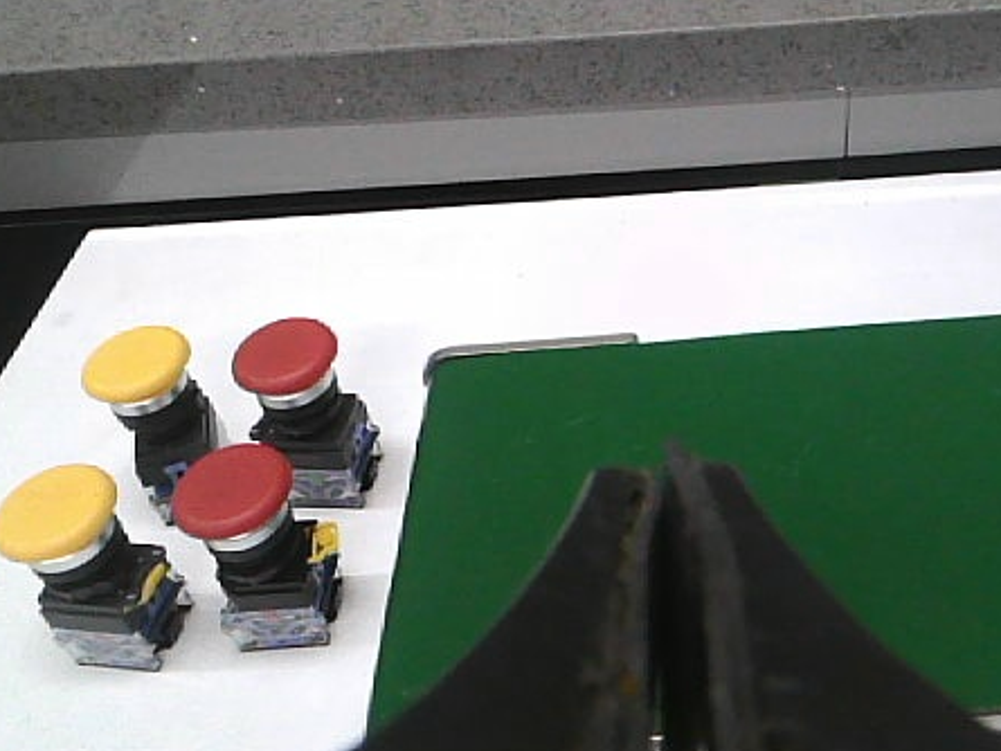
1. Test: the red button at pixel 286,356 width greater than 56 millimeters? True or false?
false
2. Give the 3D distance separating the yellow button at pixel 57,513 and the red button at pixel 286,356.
About 88 millimeters.
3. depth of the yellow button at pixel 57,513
Around 354 millimeters.
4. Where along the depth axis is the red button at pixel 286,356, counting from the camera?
That's 405 millimeters.
